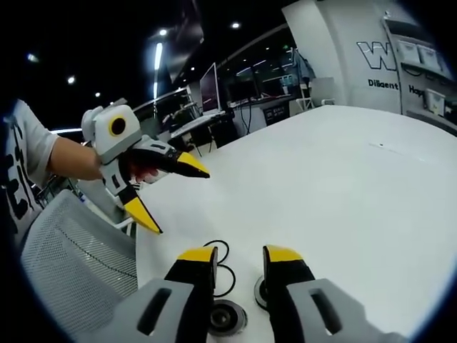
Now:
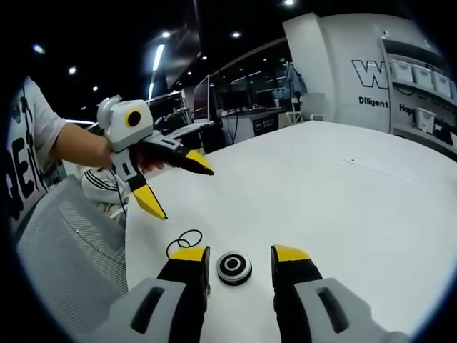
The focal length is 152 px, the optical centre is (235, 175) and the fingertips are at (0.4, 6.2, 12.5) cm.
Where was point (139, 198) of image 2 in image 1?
[131, 213]
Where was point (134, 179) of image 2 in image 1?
[124, 192]
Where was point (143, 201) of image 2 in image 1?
[135, 215]
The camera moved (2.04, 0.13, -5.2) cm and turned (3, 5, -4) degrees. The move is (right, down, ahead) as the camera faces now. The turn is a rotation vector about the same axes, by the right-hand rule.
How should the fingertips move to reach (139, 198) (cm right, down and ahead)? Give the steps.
Match in image 1: (131, 213)
Lens distortion: too large to triangulate
Estimated depth ≈ 14.6 cm
Right of the camera ≈ -10.9 cm
Down from the camera ≈ 2.6 cm
From the fingertips = (right, down, depth) - fingertips = (-10.9, 2.6, 14.6) - (0.4, 6.2, 12.5) = (-11.3, -3.6, 2.1) cm
Between the fingers? no
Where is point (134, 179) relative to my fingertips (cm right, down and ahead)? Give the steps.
Match in image 1: (124, 192)
Lens distortion: too large to triangulate
Estimated depth ≈ 15.9 cm
Right of the camera ≈ -12.6 cm
Down from the camera ≈ 0.5 cm
From the fingertips = (right, down, depth) - fingertips = (-12.6, 0.5, 15.9) - (0.4, 6.2, 12.5) = (-13.0, -5.7, 3.4) cm
Between the fingers? no
